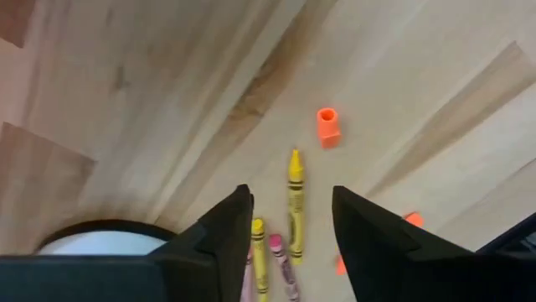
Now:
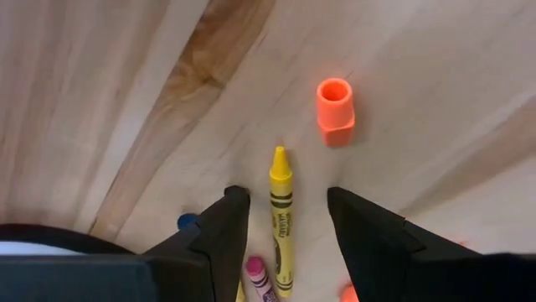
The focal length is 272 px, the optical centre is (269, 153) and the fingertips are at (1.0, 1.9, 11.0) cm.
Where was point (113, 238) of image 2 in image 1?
[172, 226]
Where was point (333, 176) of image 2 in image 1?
[328, 167]
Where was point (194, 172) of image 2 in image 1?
[238, 170]
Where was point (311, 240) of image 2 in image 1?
[317, 213]
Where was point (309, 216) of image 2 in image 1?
[315, 196]
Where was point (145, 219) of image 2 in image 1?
[199, 210]
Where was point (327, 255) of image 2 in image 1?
[328, 227]
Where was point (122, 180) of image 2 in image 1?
[188, 182]
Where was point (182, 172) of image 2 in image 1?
[230, 170]
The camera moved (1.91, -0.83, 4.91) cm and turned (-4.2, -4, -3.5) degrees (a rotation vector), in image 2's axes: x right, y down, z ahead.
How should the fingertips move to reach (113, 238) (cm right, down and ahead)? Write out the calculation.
Match in image 1: (172, 226)
Lens distortion: small
Corrected for the turn = (172, 226) rotated by (4.2, 4, 3.5) degrees = (191, 198)
Shift in x = 191 − 113 = 78 px
Pixels from centre = 191 − 269 = -78 px
Depth = (focal length × move right − pixels from centre × move ahead) / shift = (272 × 1.91 − (-78) × 4.91) / 78 = (519.52 − (-382.98)) / 78 = 902.5 / 78 = 11.6 cm
Right of the camera = (x − centre x) × depth / focal length = (113 − 269) × 11.6 / 272 = -6.7 cm
Down from the camera = (y − centre y) × depth / focal length = (238 − 153) × 11.6 / 272 = 3.6 cm
From the fingertips = (right, down, depth) − fingertips = (-6.7, 3.6, 11.6) − (1.0, 1.9, 11.0) = (-7.7, 1.7, 0.6) cm
Between the fingers? no
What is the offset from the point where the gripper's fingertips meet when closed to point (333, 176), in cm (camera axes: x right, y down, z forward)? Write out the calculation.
Match in image 1: (328, 167)
Lens distortion: small
Corrected for the turn = (328, 167) rotated by (4.2, 4, 3.5) degrees = (348, 151)
Shift in y = 151 − 176 = -25 px
Pixels from centre = 151 − 153 = -2 px
Depth = (focal length × move down − pixels from centre × move ahead) / shift = (272 × (-0.83) − (-2) × 4.91) / (-25) = (-225.76 − (-9.82)) / (-25) = -215.94 / (-25) = 8.6 cm
Right of the camera = (x − centre x) × depth / focal length = (333 − 269) × 8.6 / 272 = 2.0 cm
Down from the camera = (y − centre y) × depth / focal length = (176 − 153) × 8.6 / 272 = 0.7 cm
From the fingertips = (right, down, depth) − fingertips = (2.0, 0.7, 8.6) − (1.0, 1.9, 11.0) = (1.0, -1.2, -2.4) cm
Between the fingers? no
